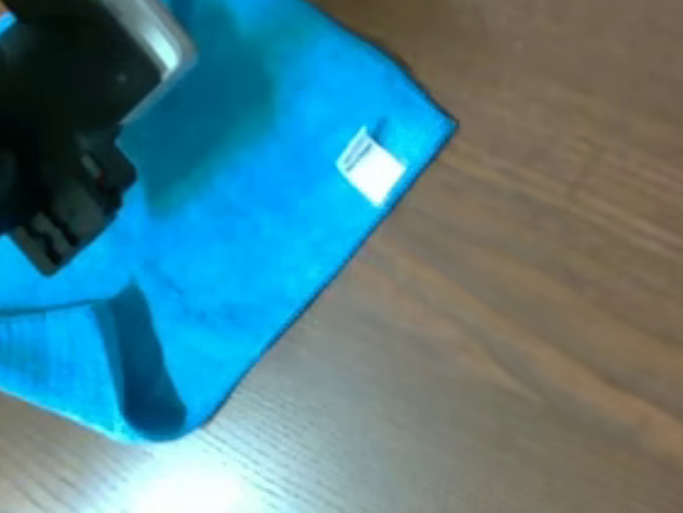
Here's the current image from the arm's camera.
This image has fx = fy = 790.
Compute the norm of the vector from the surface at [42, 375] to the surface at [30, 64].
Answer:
7.0 inches
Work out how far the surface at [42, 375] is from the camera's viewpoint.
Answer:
15.4 inches
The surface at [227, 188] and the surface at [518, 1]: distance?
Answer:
6.2 inches
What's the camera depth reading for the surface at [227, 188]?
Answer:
15.4 inches
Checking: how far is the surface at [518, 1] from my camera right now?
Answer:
14.3 inches
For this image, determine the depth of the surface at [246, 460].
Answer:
15.0 inches
